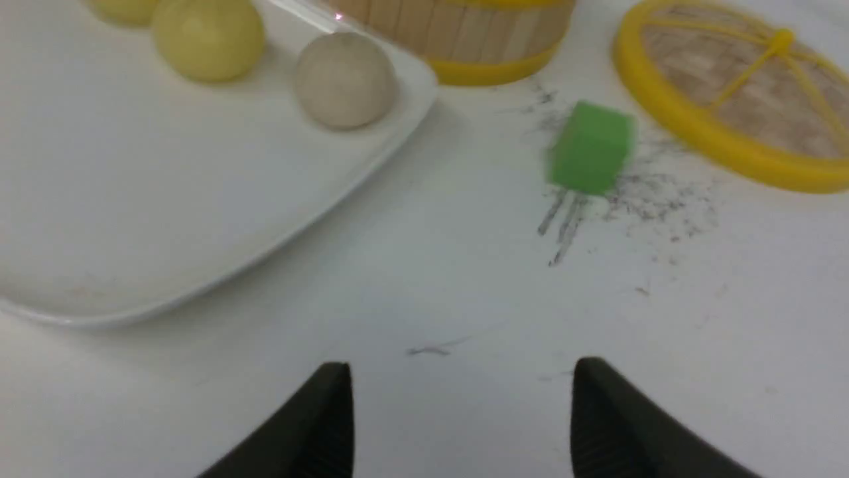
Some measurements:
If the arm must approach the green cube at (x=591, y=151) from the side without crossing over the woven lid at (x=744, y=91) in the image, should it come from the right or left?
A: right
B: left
B

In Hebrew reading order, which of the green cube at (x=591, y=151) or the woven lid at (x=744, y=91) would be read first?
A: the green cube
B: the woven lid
B

